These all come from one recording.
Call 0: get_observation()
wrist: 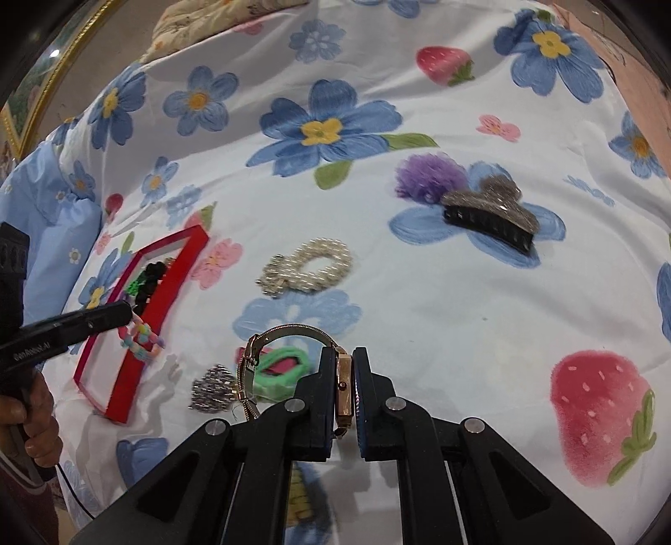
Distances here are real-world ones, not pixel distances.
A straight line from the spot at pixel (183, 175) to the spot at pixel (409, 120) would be 480 mm long.
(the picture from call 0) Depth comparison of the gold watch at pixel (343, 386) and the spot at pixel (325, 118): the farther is the spot at pixel (325, 118).
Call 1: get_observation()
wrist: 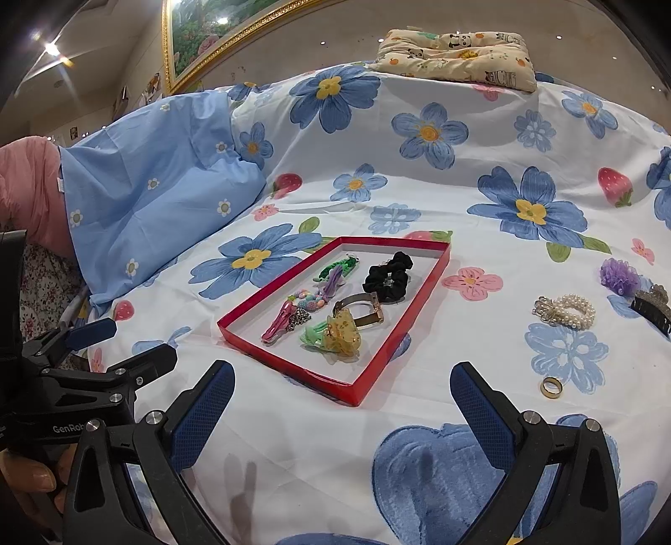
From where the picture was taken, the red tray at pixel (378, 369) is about 214 mm away.
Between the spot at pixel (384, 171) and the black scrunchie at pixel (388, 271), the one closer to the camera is the black scrunchie at pixel (388, 271).
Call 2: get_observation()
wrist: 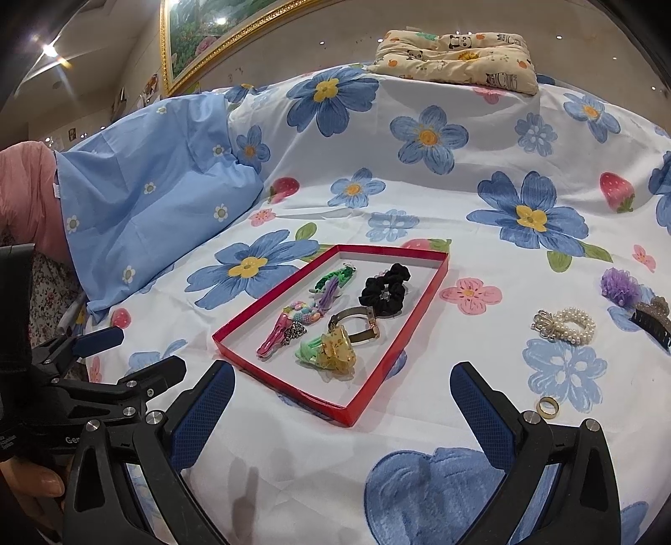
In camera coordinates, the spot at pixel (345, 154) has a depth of 600 mm.
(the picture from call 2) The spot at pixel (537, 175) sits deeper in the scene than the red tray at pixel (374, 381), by 211 mm.
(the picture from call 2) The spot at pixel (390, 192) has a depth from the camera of 569 mm.
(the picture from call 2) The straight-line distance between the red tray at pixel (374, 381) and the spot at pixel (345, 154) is 577 mm.
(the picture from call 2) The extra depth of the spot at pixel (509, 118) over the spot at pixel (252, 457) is 249 mm.
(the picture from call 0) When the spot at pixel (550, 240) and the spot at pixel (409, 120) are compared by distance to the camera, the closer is the spot at pixel (550, 240).
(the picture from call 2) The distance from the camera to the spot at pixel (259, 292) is 400 mm.
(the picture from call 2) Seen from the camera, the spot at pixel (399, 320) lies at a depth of 297 mm.
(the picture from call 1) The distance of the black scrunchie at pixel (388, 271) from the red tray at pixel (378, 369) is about 166 mm.
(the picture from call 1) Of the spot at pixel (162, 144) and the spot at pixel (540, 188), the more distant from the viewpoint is the spot at pixel (162, 144).
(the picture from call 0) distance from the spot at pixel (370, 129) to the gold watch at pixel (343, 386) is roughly 418 mm
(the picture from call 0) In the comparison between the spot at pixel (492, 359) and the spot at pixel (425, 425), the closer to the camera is the spot at pixel (425, 425).
